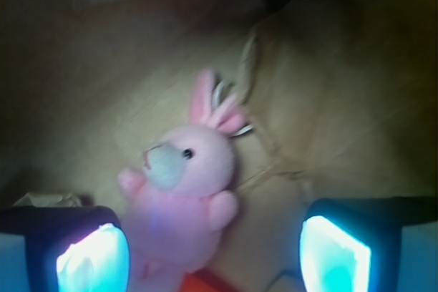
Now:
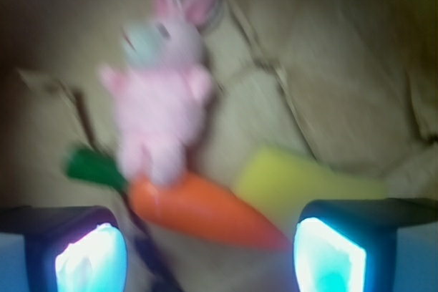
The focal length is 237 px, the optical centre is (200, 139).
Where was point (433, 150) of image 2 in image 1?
out of view
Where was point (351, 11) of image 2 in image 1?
[378, 110]
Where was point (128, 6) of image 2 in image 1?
[137, 108]
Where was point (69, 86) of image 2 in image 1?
[77, 194]
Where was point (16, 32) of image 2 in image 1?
[19, 136]
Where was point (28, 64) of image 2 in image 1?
[34, 166]
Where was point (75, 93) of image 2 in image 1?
[84, 199]
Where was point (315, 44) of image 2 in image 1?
[340, 148]
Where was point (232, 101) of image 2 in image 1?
[251, 211]
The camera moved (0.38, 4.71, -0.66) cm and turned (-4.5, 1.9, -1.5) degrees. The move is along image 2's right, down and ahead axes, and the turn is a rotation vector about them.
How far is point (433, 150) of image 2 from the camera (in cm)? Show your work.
In image 1: out of view, so can't triangulate
Depth ~ 10.1 cm
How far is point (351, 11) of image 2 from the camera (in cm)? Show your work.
In image 1: (378, 110)
Lens distortion: too large to triangulate
Depth ~ 11.7 cm
